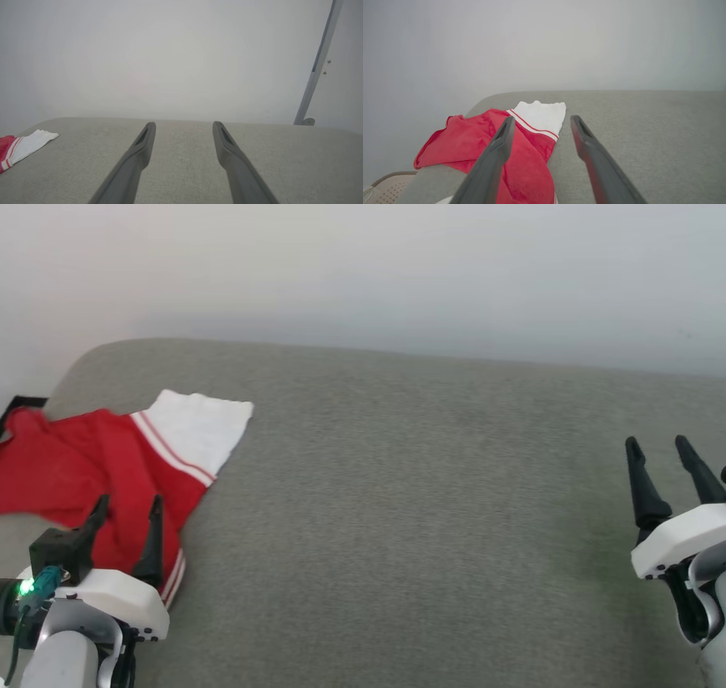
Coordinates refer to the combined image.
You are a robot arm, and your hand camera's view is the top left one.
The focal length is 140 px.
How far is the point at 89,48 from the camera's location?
46.4 cm

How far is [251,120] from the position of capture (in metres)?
0.487

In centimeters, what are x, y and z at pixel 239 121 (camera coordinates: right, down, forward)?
(21.0, 7.3, 49.6)

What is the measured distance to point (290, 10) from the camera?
338 millimetres

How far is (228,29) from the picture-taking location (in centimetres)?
37.9

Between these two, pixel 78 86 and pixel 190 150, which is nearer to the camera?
pixel 190 150

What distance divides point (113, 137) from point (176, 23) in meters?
0.358

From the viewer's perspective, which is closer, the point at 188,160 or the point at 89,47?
the point at 188,160

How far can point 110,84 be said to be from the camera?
51.6cm

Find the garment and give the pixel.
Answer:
(17, 149)

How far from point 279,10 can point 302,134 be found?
0.309 m

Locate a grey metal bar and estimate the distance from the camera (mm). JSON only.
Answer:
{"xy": [320, 65], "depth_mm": 417}

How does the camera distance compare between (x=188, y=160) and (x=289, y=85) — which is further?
(x=289, y=85)

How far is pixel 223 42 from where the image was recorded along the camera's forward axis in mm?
396

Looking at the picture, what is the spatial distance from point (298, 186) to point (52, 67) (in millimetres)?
791

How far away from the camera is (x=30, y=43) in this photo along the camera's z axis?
1.602 ft

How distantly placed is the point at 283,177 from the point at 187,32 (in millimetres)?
395

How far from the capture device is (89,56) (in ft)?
1.570

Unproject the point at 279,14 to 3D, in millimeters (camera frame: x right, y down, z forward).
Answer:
(253, -223, 346)
